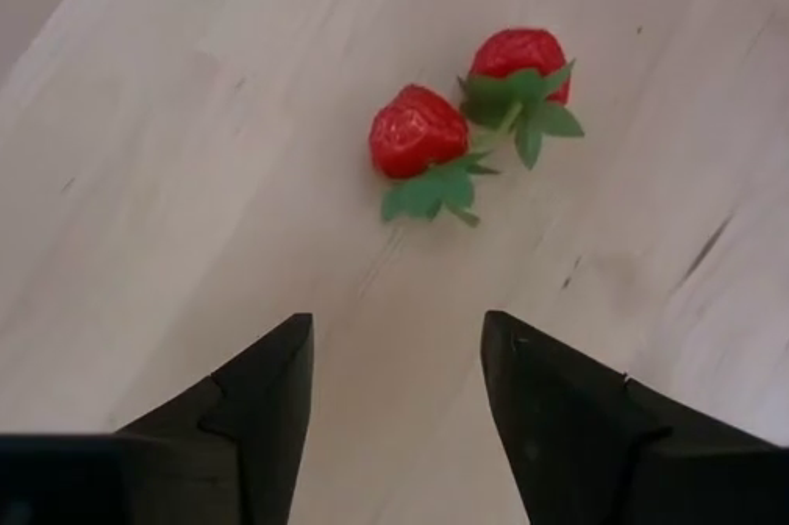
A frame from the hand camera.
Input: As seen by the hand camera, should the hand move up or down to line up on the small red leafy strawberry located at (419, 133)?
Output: Up
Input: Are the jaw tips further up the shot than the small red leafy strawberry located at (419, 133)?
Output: No
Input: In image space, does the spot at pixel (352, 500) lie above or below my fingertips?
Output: Below
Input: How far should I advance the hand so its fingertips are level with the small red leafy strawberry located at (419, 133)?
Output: 0.05 m
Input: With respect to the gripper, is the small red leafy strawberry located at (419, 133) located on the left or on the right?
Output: Right
